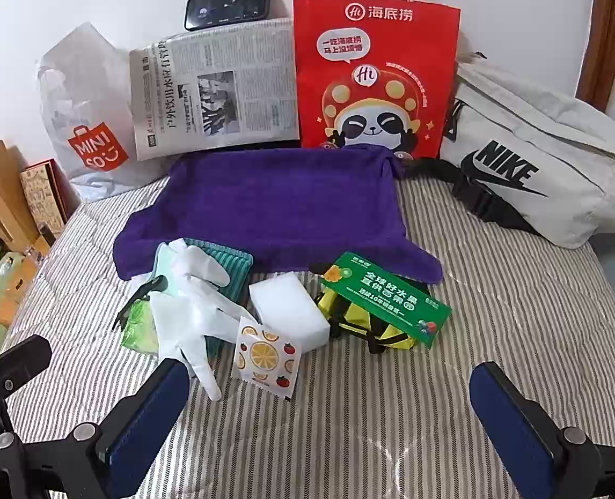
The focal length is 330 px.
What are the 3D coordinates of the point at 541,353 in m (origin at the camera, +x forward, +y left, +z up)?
(0.277, -0.251, -0.110)

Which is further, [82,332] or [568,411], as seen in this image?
[82,332]

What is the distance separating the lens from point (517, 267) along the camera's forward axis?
1.185 ft

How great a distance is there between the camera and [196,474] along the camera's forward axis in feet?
0.751

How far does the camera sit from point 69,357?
31.4cm

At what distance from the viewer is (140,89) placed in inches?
17.26

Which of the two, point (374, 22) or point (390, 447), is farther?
point (374, 22)

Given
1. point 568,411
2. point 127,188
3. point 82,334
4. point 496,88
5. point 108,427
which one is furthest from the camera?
point 127,188

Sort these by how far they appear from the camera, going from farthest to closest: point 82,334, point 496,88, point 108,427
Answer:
point 496,88 → point 82,334 → point 108,427

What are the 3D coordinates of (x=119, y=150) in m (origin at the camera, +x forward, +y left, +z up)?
(0.460, 0.307, 0.163)

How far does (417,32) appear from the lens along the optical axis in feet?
1.201

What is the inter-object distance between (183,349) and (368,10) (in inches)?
18.14

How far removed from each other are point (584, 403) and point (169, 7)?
0.826 metres

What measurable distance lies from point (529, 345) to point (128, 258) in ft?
1.598

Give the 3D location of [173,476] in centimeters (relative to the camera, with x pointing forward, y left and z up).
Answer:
(22.6, 12.5, -19.9)

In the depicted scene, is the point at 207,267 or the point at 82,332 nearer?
the point at 207,267

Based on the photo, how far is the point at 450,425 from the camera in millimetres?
243

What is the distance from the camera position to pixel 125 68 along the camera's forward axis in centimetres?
41.2

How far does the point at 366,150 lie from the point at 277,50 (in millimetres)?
206

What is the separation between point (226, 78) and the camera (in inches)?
17.55

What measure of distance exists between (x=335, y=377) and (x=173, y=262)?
0.615ft

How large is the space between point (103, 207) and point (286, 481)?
531mm

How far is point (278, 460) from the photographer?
0.237 metres
